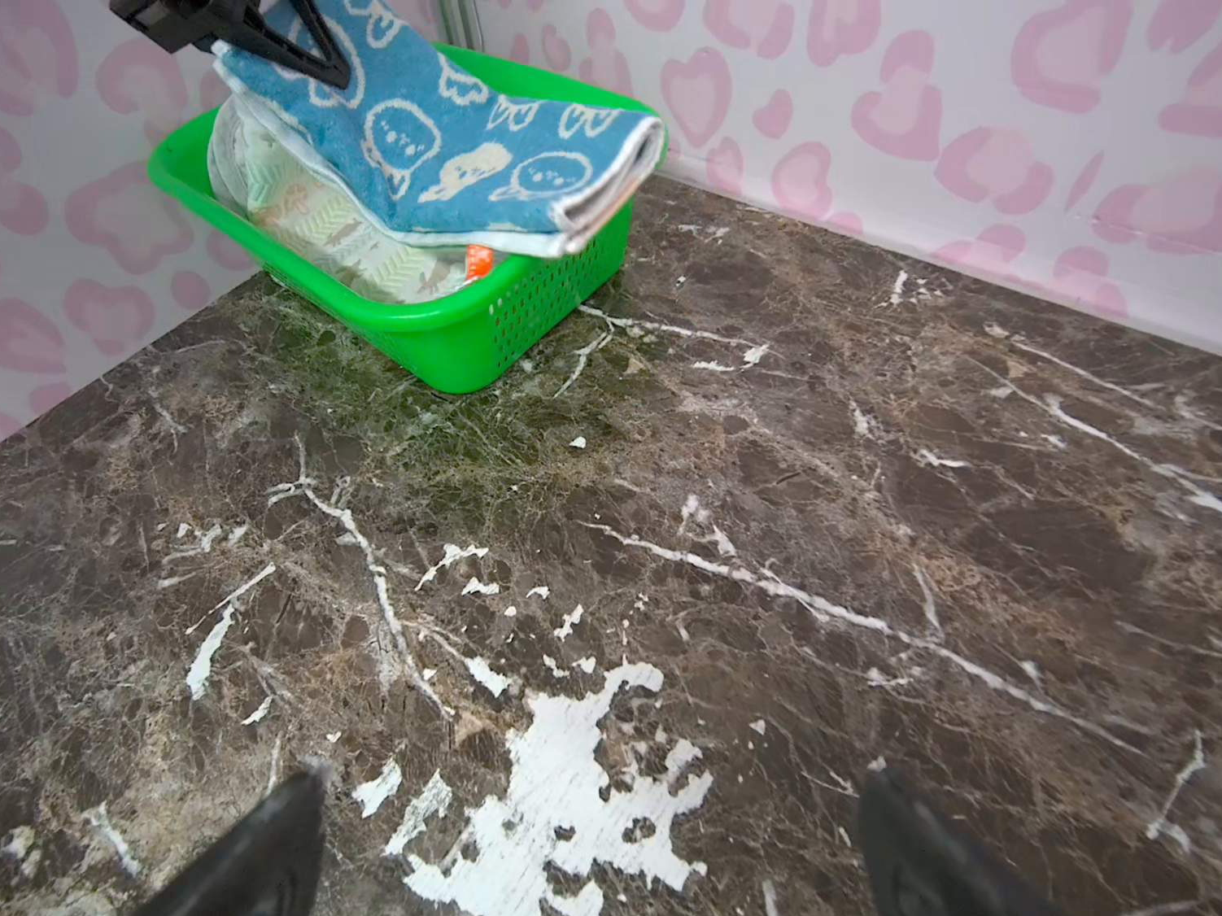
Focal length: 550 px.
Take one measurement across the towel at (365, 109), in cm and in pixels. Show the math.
Actual span: about 23.8 cm
Edges: (216, 46), (613, 215)
Span in pixels = sqrt((613 - 216)^2 + (215 - 46)^2) = 431 px
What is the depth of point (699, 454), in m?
0.35
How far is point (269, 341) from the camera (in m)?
0.45
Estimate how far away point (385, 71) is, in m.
0.36
